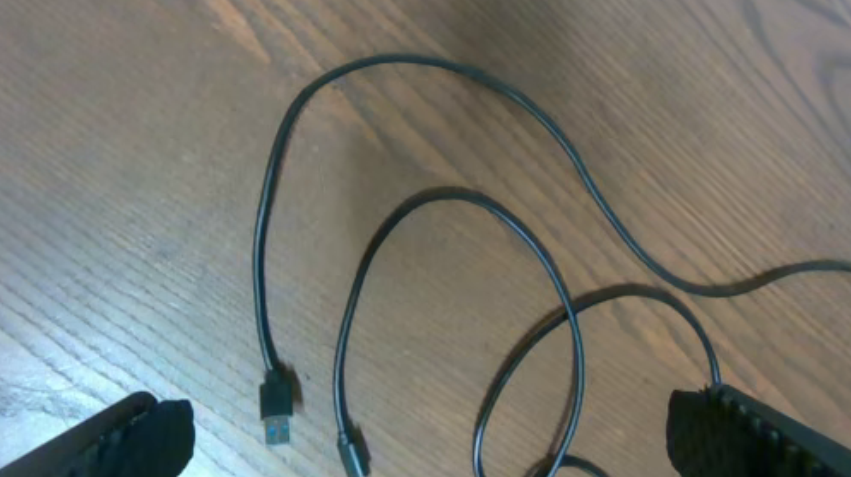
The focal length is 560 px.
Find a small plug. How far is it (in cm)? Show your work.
Position in the image: (278, 397)
Edge pixels: (276, 370), (276, 443)
Apparent size = 443 - 370 = 73 px
Physical size: about 3.8 cm
Depth = focal length * physical size / apparent size = 560 * 3.8 / 73 = 29.2 cm
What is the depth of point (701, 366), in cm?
35.6
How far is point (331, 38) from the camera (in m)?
0.296
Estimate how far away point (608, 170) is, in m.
0.341
